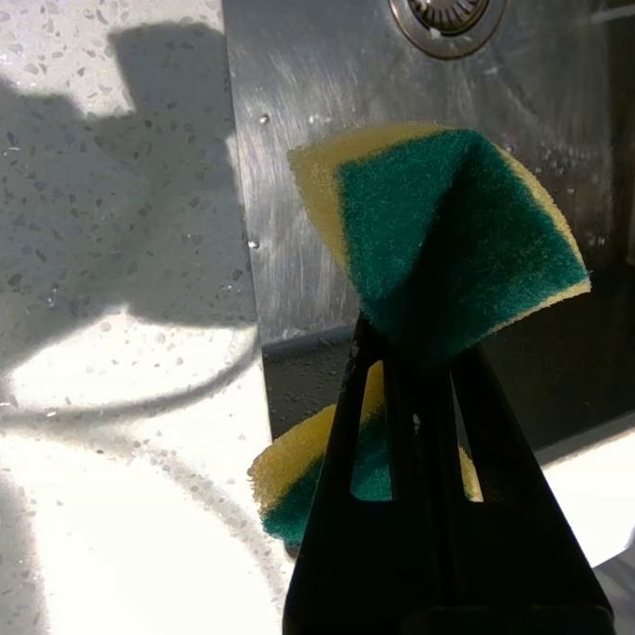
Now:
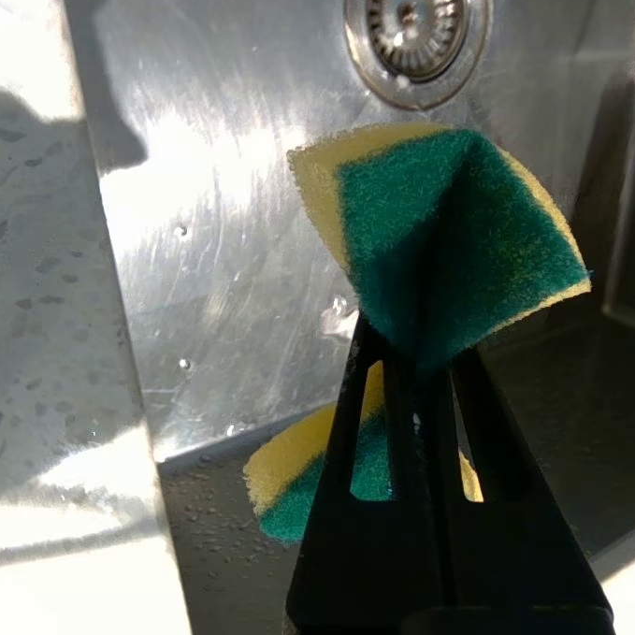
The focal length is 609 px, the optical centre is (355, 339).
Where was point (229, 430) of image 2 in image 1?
[284, 334]
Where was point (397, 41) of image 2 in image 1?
[430, 0]
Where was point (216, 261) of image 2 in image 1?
[276, 179]
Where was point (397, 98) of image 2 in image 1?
[431, 48]
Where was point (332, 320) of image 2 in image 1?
hidden
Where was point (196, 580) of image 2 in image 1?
hidden
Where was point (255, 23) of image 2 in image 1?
out of view
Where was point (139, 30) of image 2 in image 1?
out of view
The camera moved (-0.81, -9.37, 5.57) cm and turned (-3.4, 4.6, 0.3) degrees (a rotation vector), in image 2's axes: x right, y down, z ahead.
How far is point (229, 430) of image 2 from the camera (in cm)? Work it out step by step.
In image 1: (284, 334)
Lens distortion: small
With the camera's turn undone = (284, 334) rotated by (3.4, -4.6, -0.3) degrees = (234, 298)
Parallax in y = 298 − 430 = -132 px
Pixels from centre = 298 − 339 = -41 px
Depth = (focal length × move down − pixels from centre × move ahead) / parallax = (609 × (-9.37) − (-41) × 5.57) / (-132) = (-5706.33 − (-228.37)) / (-132) = -5477.96 / (-132) = 41.5 cm
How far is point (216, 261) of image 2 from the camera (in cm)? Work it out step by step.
In image 1: (276, 179)
Lens distortion: small
With the camera's turn undone = (276, 179) rotated by (3.4, -4.6, -0.3) degrees = (223, 138)
Parallax in y = 138 − 261 = -123 px
Pixels from centre = 138 − 339 = -201 px
Depth = (focal length × move down − pixels from centre × move ahead) / parallax = (609 × (-9.37) − (-201) × 5.57) / (-123) = (-5706.33 − (-1119.57)) / (-123) = -4586.76 / (-123) = 37.3 cm
